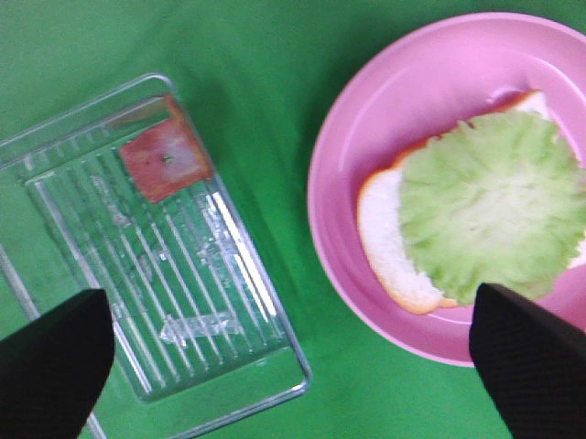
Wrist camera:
With the tray at x=208, y=351 as reference, answer right or left: where is the plate at x=462, y=64 in the image?
right
Say the robot moves its gripper 10cm forward in the direction it's pointing. Would the fingertips end up short of where they'd be level with the plate at x=462, y=64? (Y/N)
Y
As the image shows it, is the bread slice at x=409, y=287 left or right of the tray at x=208, y=351?
right
